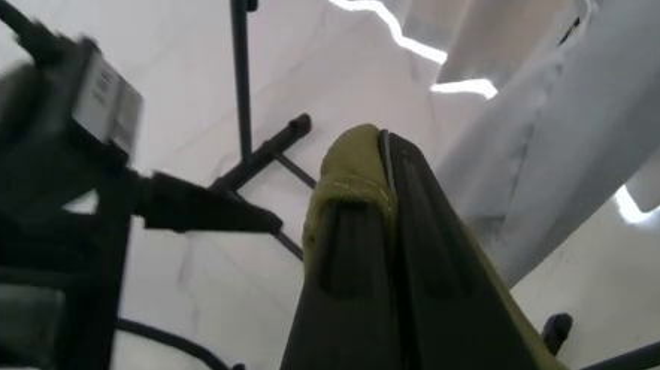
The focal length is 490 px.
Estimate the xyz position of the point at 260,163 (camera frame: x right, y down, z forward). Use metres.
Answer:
(-0.155, -0.050, 1.062)

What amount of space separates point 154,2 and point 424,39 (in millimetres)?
755

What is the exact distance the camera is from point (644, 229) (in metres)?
1.11

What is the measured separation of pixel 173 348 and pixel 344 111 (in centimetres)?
65.2

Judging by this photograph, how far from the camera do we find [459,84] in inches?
49.98

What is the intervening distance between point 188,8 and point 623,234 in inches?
48.89

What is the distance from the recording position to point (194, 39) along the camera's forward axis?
4.141 feet

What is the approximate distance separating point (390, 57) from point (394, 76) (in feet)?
0.23

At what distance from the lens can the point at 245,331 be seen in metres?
0.90

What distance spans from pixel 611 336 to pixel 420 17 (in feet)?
2.89

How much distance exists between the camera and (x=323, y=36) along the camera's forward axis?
1.31m

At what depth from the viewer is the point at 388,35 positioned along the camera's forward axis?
134.1cm

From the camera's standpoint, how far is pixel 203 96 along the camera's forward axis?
117.1cm

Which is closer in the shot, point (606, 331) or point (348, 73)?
point (606, 331)

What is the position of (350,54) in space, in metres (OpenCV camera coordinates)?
(0.051, -0.356, 1.291)

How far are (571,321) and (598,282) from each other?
13.5 cm

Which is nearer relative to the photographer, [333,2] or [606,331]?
[606,331]

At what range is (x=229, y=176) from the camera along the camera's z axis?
1.03 metres

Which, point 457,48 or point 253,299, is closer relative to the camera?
point 253,299

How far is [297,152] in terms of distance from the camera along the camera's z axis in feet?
3.67

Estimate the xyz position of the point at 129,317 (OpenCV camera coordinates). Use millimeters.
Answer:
(-370, 241, 898)
